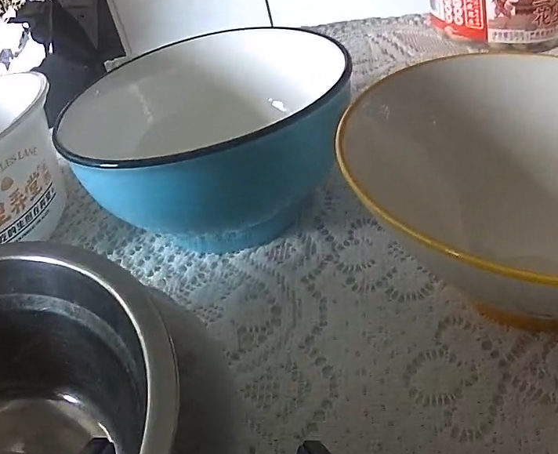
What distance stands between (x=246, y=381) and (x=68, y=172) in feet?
0.746

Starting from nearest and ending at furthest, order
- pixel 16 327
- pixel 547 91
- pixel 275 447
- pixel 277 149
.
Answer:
pixel 16 327 → pixel 275 447 → pixel 277 149 → pixel 547 91

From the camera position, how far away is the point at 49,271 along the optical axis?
0.537ft

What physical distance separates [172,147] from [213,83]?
0.044 m

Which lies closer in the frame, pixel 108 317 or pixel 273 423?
pixel 108 317

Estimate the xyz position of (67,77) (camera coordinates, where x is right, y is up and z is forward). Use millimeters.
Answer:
(-162, 122, 429)

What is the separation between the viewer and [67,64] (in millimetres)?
427

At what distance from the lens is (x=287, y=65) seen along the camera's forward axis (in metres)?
0.301

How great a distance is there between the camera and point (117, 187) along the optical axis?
0.753 ft

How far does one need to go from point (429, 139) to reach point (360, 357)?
0.098 meters

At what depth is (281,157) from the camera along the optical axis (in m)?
0.226

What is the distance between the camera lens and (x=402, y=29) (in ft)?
1.577

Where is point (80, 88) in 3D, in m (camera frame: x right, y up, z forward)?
(-0.156, 0.115, 0.444)

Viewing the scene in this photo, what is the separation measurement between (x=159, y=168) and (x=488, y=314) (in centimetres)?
13.8

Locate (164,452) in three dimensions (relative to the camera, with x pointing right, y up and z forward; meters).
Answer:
(-0.021, -0.043, 0.104)

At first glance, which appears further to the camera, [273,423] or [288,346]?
[288,346]

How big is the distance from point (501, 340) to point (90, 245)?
0.696 ft

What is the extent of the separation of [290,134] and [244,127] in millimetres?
105

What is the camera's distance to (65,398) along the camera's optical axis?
170mm

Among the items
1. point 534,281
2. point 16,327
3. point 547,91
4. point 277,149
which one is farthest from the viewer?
point 547,91

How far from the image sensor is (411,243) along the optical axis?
0.546ft

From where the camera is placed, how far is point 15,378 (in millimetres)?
172

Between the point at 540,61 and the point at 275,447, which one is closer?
the point at 275,447
